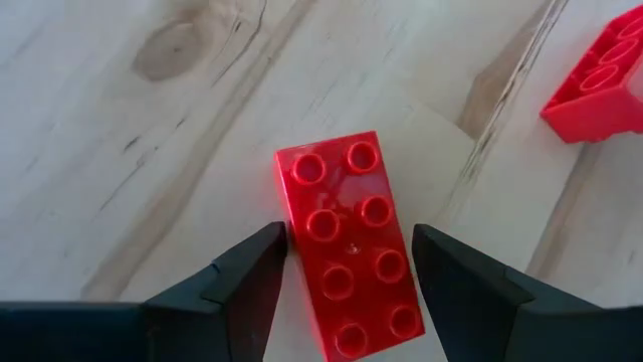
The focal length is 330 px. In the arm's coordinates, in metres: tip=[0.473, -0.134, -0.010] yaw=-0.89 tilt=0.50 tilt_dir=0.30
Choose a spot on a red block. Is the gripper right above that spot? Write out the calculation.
Red block: pixel (351, 244)
Where the gripper would land: (354, 240)
Gap right in the image ≈ -0.007 m
Gap up in the image ≈ -0.001 m
Image right, in the arm's axes = (cos(yaw), sin(yaw)) = (cos(-0.89), sin(-0.89)) = (0.629, -0.777)
Image up, in the arm's axes = (-sin(yaw), cos(yaw)) = (0.777, 0.629)
Move = gap right × image right + gap up × image up = -0.007 × (0.629, -0.777) + (-0.001) × (0.777, 0.629) = (-0.005, 0.005) m
New position = tip + move = (0.473, -0.134) + (-0.005, 0.005) = (0.468, -0.129) m
Distance to move = √((-0.005)² + 0.005²) = 0.007 m
Lined up (within 0.02 m)? 0.007 < 0.02, so yes
